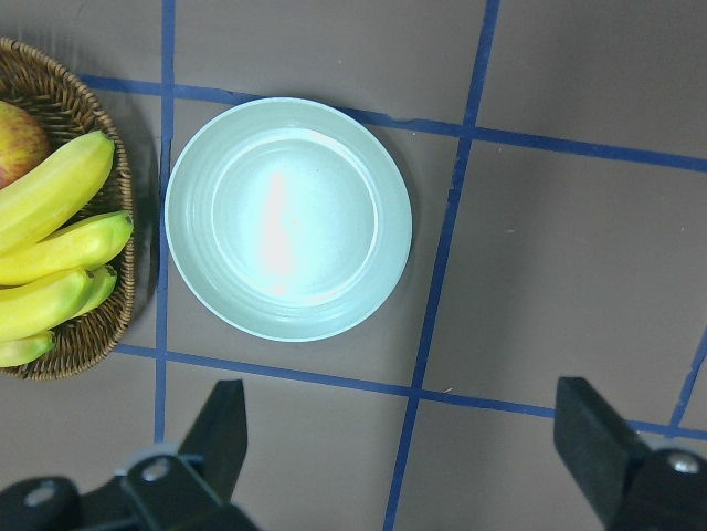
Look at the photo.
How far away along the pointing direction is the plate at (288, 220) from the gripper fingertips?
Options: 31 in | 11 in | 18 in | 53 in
11 in
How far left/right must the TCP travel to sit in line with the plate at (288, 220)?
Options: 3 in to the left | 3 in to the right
3 in to the left
